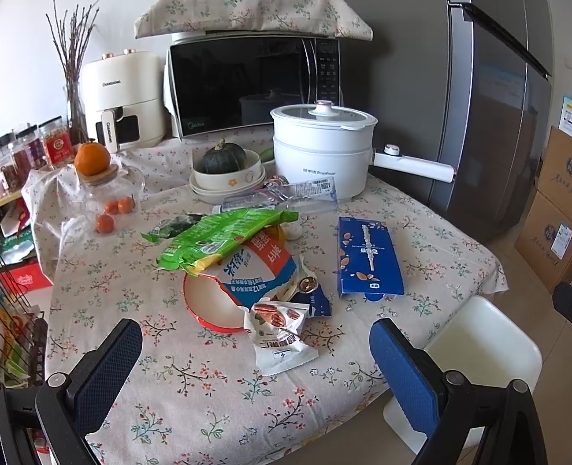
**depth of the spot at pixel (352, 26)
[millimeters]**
Around 550 millimeters.

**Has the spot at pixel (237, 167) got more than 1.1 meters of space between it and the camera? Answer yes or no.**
No.

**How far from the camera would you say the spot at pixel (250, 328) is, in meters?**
Around 0.289 meters.

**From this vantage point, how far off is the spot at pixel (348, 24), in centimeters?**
Around 54.9 centimeters.

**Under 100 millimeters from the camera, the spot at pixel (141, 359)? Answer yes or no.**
No.

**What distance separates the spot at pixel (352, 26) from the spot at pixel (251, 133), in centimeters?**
Around 42.4 centimeters.

